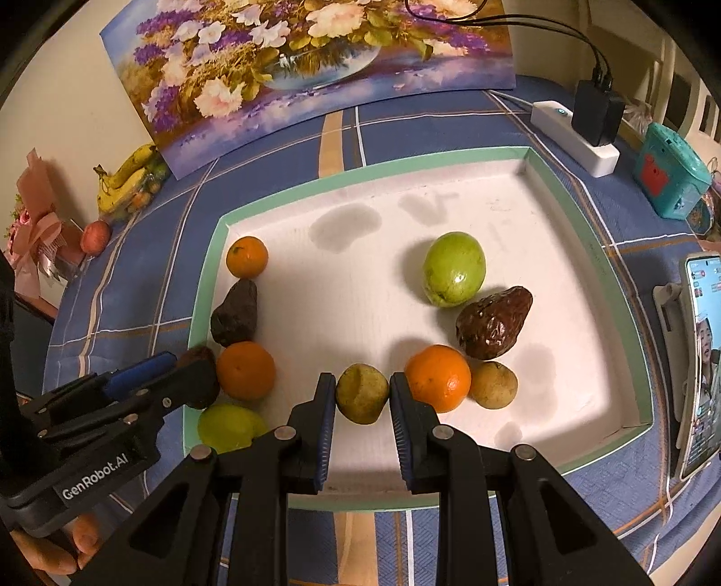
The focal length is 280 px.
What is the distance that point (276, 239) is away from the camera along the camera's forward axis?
0.749ft

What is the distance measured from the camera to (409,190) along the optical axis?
0.701 ft

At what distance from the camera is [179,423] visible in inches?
7.18

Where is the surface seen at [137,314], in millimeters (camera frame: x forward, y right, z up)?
(256, -269, -6)

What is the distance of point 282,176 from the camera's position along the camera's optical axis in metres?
0.264

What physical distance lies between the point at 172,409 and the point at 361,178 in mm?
208

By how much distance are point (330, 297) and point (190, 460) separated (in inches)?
5.62

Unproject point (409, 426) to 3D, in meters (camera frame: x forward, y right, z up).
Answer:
(0.082, 0.016, -0.038)

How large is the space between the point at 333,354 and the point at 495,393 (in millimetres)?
100

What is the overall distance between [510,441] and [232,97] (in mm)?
493

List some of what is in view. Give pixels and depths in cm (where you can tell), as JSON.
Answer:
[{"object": "phone", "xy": [701, 361]}, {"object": "green fruit", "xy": [454, 269], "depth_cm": 14.0}, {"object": "teal box", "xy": [672, 178]}, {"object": "yellow-brown kiwi-like fruit", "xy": [362, 393], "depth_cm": 10.6}, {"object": "avocado", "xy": [494, 322], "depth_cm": 12.6}, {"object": "similar brown fruit", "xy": [494, 384], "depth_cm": 12.1}]

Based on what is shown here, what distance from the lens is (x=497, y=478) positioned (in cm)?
6.1

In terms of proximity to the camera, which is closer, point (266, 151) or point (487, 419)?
point (487, 419)

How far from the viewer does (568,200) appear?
146 millimetres

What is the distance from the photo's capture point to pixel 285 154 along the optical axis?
0.288 meters

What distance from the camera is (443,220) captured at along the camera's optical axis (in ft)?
0.637

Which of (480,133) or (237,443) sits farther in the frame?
(480,133)

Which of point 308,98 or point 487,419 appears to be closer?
point 487,419
